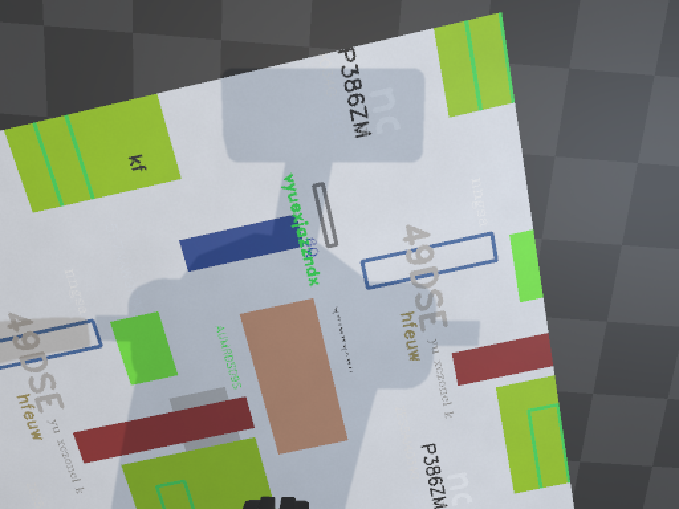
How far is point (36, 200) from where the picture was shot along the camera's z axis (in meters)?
0.179

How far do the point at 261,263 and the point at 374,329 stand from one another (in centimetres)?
5.0

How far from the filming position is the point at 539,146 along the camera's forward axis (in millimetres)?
176

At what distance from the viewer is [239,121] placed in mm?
174

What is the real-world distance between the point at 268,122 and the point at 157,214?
5.2cm

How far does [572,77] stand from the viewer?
171 millimetres

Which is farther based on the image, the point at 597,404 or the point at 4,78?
the point at 597,404

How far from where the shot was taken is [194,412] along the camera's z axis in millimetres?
196

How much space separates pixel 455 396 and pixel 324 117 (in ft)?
0.387

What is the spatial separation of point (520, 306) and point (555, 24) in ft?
0.328

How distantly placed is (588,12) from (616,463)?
0.172 m

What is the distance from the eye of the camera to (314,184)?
178 millimetres

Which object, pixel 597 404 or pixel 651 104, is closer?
pixel 651 104

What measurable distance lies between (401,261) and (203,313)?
7.7 centimetres

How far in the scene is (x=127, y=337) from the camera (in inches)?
7.46

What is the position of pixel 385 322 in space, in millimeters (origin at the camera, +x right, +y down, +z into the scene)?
(17, 26, 189)

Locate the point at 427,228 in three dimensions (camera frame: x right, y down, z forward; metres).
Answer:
(0.032, -0.009, 0.182)

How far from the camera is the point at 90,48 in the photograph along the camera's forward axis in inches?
6.64

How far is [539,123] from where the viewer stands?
17.5 cm

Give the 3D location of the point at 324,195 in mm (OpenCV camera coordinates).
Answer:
(-5, -21, 179)
